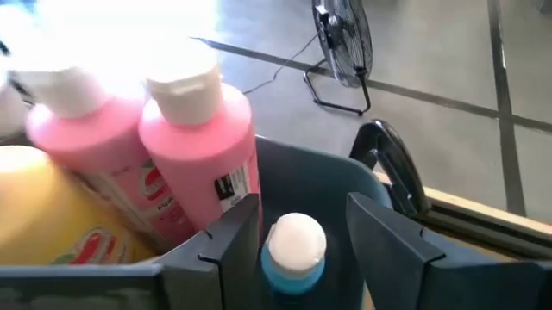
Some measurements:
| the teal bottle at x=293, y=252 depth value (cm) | 12.0 |
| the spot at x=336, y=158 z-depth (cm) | 18.4 |
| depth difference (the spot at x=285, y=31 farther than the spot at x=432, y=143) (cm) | 56.9 |
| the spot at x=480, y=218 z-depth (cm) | 22.4 |
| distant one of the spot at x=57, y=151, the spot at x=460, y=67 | spot at x=460, y=67 |
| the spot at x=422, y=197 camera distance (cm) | 21.8 |
